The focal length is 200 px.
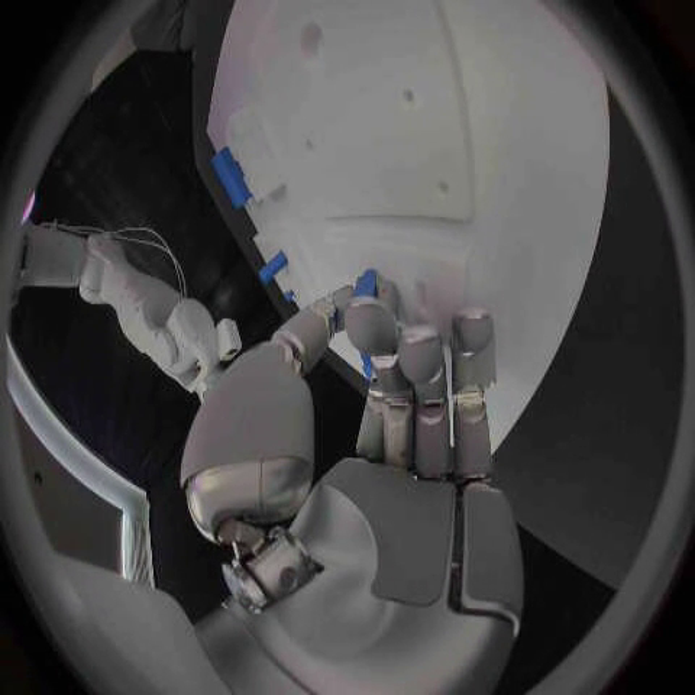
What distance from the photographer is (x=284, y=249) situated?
22.0 cm

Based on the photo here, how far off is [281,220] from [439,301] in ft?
0.62

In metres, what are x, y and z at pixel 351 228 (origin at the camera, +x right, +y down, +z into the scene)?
(0.001, -0.069, 0.130)

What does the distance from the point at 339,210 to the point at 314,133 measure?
0.140 feet

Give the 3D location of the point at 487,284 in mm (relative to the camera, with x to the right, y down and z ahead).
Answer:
(67, -25, 80)

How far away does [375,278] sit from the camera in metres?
0.13

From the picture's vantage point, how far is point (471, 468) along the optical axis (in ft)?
0.23

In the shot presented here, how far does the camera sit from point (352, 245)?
0.13 m

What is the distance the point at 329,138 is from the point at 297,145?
0.04 metres

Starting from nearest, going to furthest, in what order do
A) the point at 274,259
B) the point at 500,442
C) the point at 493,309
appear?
the point at 493,309 < the point at 500,442 < the point at 274,259

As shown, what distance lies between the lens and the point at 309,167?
110mm

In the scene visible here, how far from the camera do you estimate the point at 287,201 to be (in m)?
0.17

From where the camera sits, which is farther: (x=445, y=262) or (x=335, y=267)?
(x=335, y=267)

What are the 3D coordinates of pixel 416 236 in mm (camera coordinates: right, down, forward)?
(36, -48, 96)

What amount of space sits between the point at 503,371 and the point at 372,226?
11.0cm

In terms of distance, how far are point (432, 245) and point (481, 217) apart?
0.098ft

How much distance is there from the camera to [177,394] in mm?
1058

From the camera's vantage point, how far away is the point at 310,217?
0.16 meters

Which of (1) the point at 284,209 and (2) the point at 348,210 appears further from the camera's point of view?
(1) the point at 284,209

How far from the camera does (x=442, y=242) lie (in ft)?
0.28

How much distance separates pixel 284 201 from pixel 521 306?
0.20 meters

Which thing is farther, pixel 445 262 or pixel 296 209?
pixel 296 209

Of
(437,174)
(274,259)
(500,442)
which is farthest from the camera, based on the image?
(274,259)
